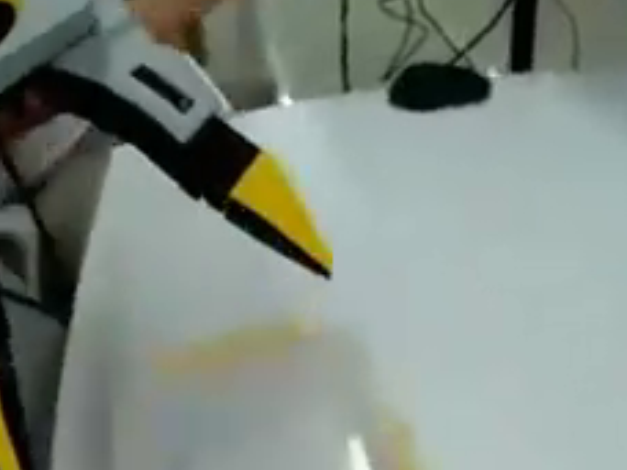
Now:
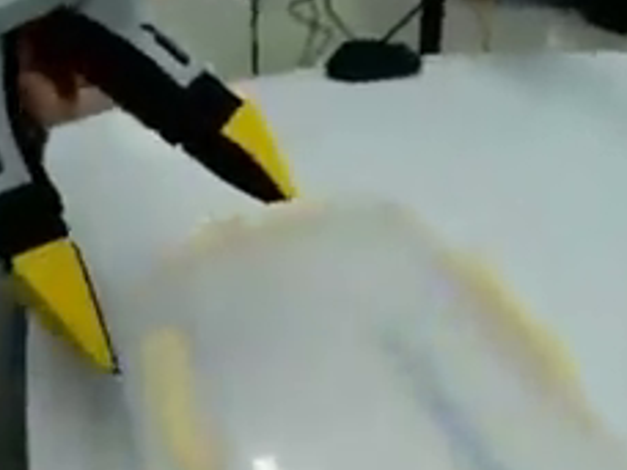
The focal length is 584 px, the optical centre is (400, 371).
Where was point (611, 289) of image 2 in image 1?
[617, 397]
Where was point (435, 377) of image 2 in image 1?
out of view
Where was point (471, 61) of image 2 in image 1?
[551, 84]
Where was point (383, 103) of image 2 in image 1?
[443, 136]
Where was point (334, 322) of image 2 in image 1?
[321, 415]
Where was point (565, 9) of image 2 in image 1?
out of view
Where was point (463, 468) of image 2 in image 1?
out of view
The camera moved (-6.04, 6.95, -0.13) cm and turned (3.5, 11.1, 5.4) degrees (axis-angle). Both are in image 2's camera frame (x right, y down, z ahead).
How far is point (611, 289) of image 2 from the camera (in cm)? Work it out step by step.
Same point in image 1: (617, 397)
Lens distortion: too large to triangulate
Depth by eye ~ 30.8 cm
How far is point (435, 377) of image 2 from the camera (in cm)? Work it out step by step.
Same point in image 1: out of view, so can't triangulate
Depth by eye ~ 25.8 cm
